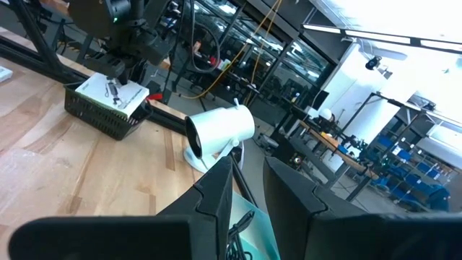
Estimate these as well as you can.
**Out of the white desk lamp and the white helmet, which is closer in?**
white desk lamp

